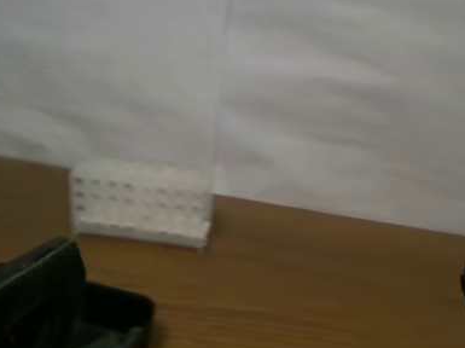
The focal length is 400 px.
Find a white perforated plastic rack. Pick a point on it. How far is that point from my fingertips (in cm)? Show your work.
Where the fingertips would meet: pixel (273, 262), depth ≈ 9.9 cm
White perforated plastic rack: pixel (138, 202), depth ≈ 51.5 cm
Forward = object depth − fingertip depth = 51.5 − 9.9 = 41.6 cm
Right of the fingertips ≈ -17.5 cm
Down from the fingertips ≈ 5.0 cm
Distance = √(forward² + right² + down²) = √(41.6² + (-17.5)² + 5.0²) = 45.4 cm
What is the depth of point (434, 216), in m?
0.643
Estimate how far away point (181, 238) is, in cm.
51.8
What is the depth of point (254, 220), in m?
0.622
